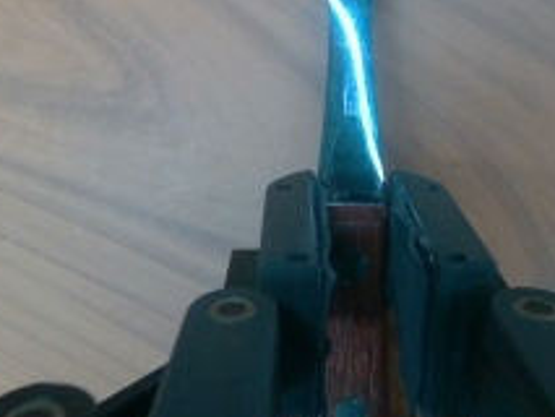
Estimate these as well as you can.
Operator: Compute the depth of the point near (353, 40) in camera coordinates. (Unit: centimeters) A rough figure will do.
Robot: 10 centimeters.
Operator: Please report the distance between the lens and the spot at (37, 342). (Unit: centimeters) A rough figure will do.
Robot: 15 centimeters.
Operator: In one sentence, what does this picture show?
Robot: A dark gripper holds a slender object with a shiny bluish neck and a reddish-brown section, over a pale, streaky surface.
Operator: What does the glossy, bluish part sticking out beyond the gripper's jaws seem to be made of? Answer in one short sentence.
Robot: It seems to be made of metal.
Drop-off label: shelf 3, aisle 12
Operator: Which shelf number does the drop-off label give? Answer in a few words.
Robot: Shelf 3
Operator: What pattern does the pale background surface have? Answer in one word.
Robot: Woodgrain
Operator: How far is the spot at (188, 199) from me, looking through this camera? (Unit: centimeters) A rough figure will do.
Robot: 13 centimeters.
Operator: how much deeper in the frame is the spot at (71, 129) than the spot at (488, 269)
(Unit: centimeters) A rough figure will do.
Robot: 6 centimeters.
